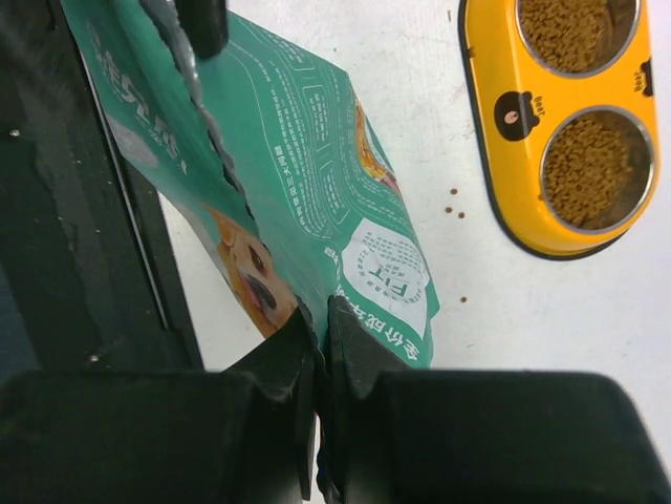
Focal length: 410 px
1. Estimate the camera's range to the yellow feeder located at x=488, y=63. Measure in centimetres. Number only.
44
2. Work out how far the pet food located at x=587, y=169 is from the camera's viewpoint. Measure in centimetres. Number only.
45
3. how far the spot at pixel x=566, y=300 from the pet food located at x=587, y=169
Measure in centimetres. Number only.
17
4. Can you tell how far the spot at pixel x=49, y=233 is from the camera, in centimetres? Number only.
42
